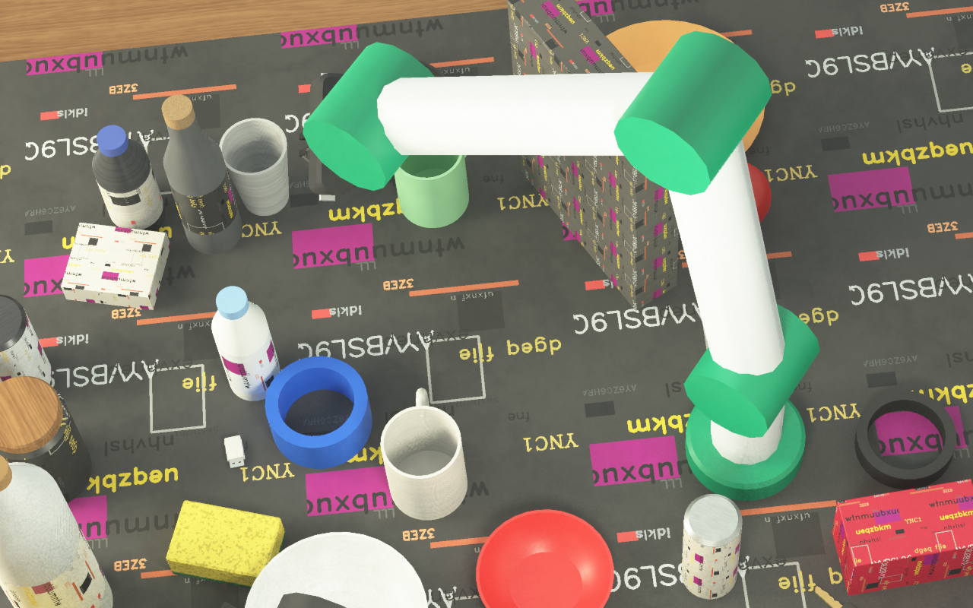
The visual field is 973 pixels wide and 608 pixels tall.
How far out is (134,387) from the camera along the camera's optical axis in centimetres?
236.7

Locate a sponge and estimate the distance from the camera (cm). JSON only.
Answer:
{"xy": [223, 543], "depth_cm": 223.5}

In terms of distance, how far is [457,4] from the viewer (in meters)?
3.365

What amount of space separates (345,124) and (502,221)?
469mm

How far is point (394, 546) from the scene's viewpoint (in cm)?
226.5

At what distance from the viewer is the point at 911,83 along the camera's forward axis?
8.189ft

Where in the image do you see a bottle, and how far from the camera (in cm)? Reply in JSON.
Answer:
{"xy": [199, 181], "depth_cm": 231.8}

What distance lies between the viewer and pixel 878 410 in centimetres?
228.4

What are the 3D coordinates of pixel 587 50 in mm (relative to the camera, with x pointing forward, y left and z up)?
(2172, -95, 237)

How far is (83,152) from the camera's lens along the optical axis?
251.2cm

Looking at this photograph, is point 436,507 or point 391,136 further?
point 436,507

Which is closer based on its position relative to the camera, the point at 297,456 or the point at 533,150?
the point at 533,150

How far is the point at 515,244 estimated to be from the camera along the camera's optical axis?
2425 mm

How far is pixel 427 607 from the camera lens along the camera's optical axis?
2.169 meters

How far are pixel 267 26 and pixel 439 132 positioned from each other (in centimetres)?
144.7

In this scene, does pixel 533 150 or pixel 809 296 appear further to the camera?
pixel 809 296

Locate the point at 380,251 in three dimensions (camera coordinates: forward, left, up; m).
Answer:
(2.430, 0.111, 0.055)

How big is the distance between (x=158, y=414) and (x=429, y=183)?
36.1 centimetres

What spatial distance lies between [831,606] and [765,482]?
134 mm
